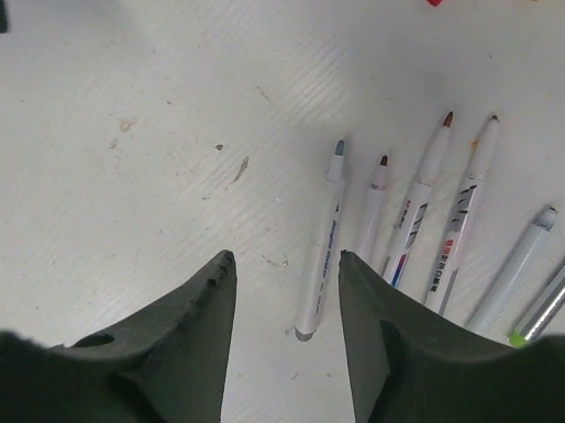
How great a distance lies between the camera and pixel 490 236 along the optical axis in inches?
8.50

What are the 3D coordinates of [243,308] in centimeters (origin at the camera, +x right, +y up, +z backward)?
(-2.3, -5.6, -25.0)

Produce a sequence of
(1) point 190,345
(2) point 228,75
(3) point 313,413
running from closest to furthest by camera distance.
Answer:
(1) point 190,345
(2) point 228,75
(3) point 313,413

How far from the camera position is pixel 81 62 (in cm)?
22.8

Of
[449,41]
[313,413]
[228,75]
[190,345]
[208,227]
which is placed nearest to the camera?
[190,345]

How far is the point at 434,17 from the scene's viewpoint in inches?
7.66

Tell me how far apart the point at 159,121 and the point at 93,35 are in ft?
0.18

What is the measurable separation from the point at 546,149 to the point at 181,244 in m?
0.20

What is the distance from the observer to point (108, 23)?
0.22 metres

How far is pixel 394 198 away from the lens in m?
0.22

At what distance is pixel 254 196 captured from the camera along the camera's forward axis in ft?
0.76

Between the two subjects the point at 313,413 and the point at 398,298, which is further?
the point at 313,413

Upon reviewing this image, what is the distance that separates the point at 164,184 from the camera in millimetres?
238

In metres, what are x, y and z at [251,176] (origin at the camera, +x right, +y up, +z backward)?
(-0.017, 0.019, -0.229)

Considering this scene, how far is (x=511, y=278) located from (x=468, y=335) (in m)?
0.16

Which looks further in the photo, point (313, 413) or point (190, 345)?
point (313, 413)

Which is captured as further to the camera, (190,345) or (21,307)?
(21,307)

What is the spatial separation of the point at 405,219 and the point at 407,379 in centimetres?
15.8

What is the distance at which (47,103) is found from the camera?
0.779ft

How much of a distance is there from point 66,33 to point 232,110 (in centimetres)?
9.7

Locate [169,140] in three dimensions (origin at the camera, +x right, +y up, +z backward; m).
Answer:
(-0.060, 0.038, -0.231)

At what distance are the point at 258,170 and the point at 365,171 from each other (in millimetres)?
56

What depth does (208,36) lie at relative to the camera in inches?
8.42
